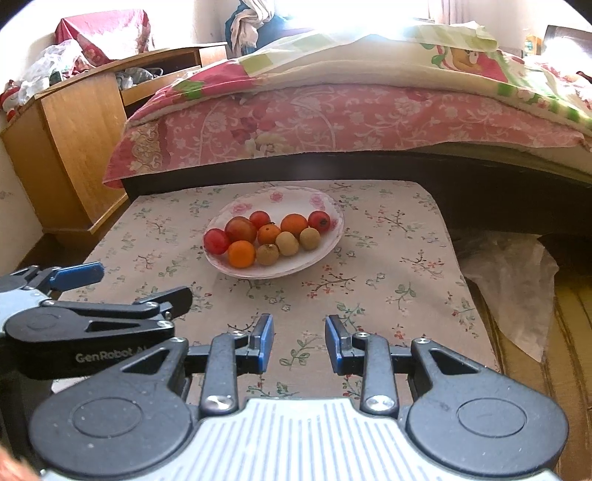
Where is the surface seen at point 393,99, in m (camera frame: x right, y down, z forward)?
(0.152, -0.252, 0.371)

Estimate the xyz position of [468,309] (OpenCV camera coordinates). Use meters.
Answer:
(0.185, 0.057, 0.254)

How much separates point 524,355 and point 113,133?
1.399 meters

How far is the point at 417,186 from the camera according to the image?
41.9cm

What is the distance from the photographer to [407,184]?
427 millimetres

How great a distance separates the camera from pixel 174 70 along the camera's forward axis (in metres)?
1.069

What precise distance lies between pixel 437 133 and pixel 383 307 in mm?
304

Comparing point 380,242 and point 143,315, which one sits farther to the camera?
point 380,242

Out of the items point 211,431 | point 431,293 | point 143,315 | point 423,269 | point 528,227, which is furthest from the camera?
point 528,227

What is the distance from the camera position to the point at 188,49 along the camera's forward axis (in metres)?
1.022

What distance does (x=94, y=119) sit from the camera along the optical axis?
669 mm

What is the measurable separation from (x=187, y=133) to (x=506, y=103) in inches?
23.40

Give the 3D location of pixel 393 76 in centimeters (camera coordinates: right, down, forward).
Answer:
(15.2, -29.1, 35.4)

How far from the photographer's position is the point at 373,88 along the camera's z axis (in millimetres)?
377

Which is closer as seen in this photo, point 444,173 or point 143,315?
point 143,315

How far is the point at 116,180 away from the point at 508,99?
0.785 meters

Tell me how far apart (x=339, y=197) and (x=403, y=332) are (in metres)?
0.240

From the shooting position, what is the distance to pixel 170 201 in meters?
0.495

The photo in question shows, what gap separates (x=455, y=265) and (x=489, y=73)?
1.881ft

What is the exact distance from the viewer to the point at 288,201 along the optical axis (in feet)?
1.329

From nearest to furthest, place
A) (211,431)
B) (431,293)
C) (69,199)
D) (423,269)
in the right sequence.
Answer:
(211,431) → (431,293) → (423,269) → (69,199)

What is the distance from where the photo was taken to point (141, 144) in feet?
1.529

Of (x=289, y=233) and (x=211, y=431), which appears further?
(x=289, y=233)
